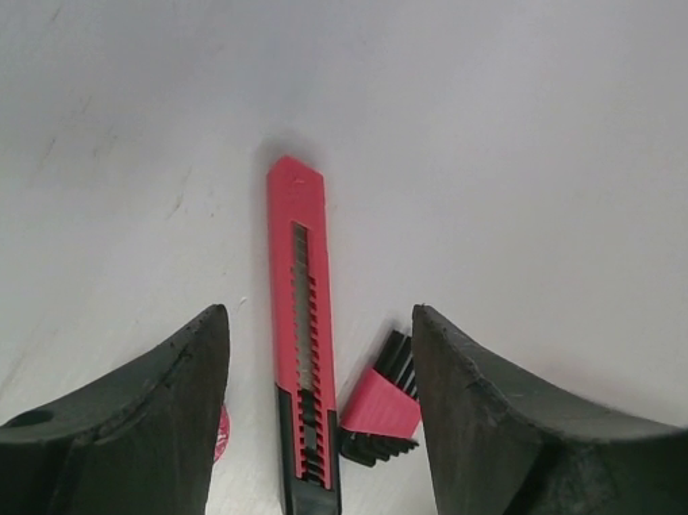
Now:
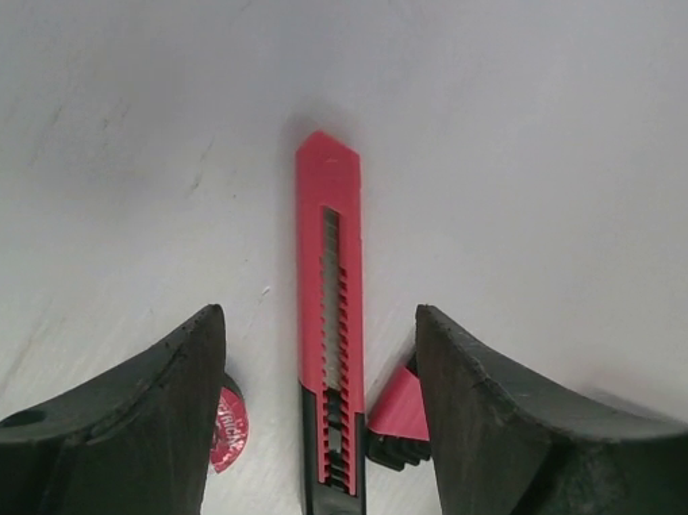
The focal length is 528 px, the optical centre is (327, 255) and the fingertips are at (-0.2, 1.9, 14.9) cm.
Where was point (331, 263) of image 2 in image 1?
[301, 273]
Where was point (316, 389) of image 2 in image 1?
[292, 389]
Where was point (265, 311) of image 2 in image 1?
[242, 320]
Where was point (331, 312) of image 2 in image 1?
[303, 318]
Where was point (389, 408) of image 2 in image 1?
[360, 407]
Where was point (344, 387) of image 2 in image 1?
[316, 387]
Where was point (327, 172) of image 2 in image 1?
[295, 191]
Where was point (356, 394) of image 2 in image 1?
[328, 393]
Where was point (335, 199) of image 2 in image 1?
[303, 215]
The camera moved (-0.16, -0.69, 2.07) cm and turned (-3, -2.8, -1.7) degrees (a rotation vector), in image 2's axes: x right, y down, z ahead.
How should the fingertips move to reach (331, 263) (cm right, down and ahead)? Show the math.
In image 1: (301, 273)
Lens distortion: small
With the camera's turn undone = (301, 273) rotated by (3, 2.8, 1.7) degrees = (327, 245)
Shift in y = 245 - 263 = -18 px
Pixels from centre = 245 - 255 = -10 px
Depth = (focal length * move down - pixels from centre * move ahead) / shift = (528 * (-0.69) - (-10) * 2.07) / (-18) = (-364.32 - (-20.7)) / (-18) = -343.62 / (-18) = 19.1 cm
Right of the camera = (x - centre x) * depth / focal length = (331 - 327) * 19.1 / 528 = 0.1 cm
Down from the camera = (y - centre y) * depth / focal length = (263 - 255) * 19.1 / 528 = 0.3 cm
Offset = (right, down, depth) - fingertips = (0.1, 0.3, 19.1) - (-0.2, 1.9, 14.9) = (0.3, -1.6, 4.2) cm
Between the fingers? no
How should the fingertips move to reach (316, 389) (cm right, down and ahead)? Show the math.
In image 1: (292, 389)
Lens distortion: small
With the camera's turn undone = (292, 389) rotated by (3, 2.8, 1.7) degrees = (315, 359)
Shift in y = 359 - 389 = -30 px
Pixels from centre = 359 - 255 = 104 px
Depth = (focal length * move down - pixels from centre * move ahead) / shift = (528 * (-0.69) - 104 * 2.07) / (-30) = (-364.32 - 215.28) / (-30) = -579.6 / (-30) = 19.3 cm
Right of the camera = (x - centre x) * depth / focal length = (316 - 327) * 19.3 / 528 = -0.4 cm
Down from the camera = (y - centre y) * depth / focal length = (389 - 255) * 19.3 / 528 = 4.9 cm
Offset = (right, down, depth) - fingertips = (-0.4, 4.9, 19.3) - (-0.2, 1.9, 14.9) = (-0.2, 3.0, 4.4) cm
Between the fingers? no
